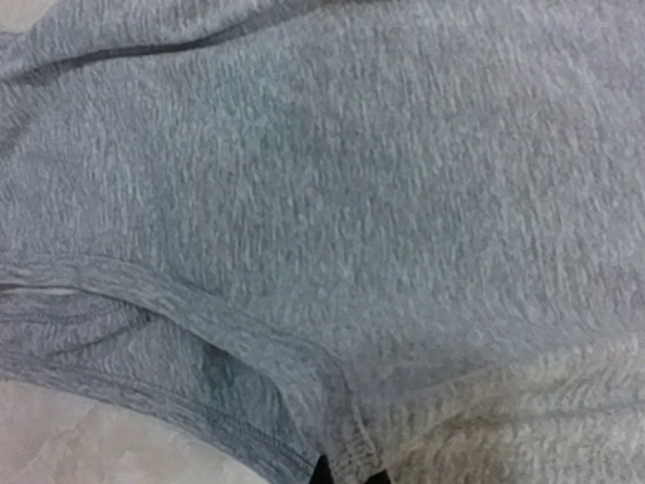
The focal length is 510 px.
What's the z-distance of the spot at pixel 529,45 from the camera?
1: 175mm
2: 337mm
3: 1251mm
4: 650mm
1
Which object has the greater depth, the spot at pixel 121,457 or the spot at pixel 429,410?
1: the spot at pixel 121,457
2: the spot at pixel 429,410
1
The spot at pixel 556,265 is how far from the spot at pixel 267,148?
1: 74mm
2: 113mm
2
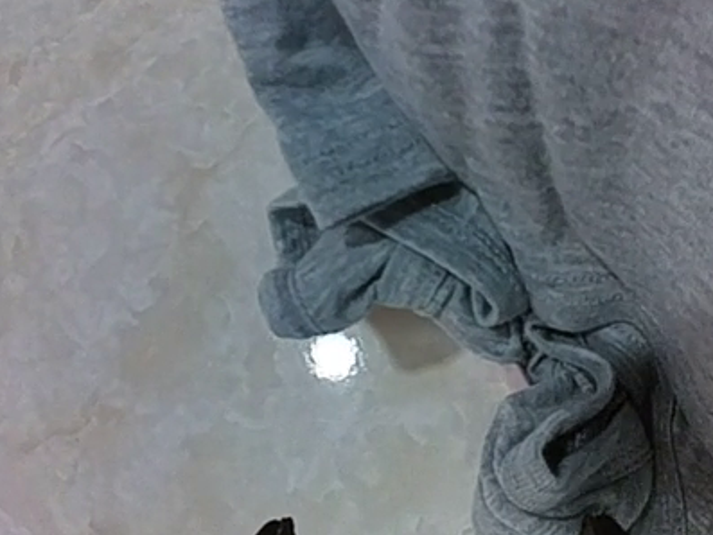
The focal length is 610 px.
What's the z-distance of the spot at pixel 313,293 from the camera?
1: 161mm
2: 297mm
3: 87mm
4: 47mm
1
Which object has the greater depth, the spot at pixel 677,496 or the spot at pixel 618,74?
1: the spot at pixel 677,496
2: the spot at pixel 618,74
1
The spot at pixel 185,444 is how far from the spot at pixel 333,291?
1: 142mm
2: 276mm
1
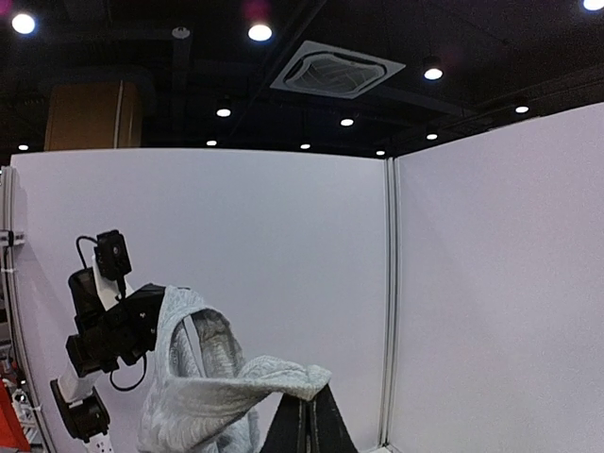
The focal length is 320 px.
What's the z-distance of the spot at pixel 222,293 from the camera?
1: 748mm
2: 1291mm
1
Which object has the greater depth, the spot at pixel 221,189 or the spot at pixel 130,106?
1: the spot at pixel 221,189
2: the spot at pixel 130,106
2
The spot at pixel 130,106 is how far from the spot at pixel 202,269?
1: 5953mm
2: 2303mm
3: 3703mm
2
